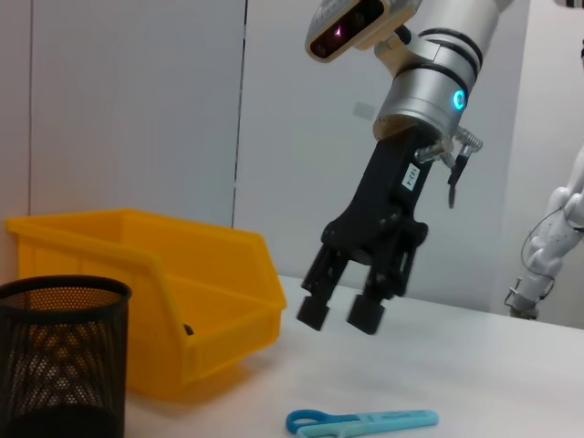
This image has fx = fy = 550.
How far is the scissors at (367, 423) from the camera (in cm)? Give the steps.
Actual size ≈ 12.3 cm
Edges: (286, 423), (437, 423)
Size in pixels = 437 - 286 = 151 px
Depth = focal length × actual size / size in pixels = 550 × 12.3 / 151 = 44.8 cm
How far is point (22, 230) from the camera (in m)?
0.49
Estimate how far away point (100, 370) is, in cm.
34.3
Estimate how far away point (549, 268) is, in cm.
179.0
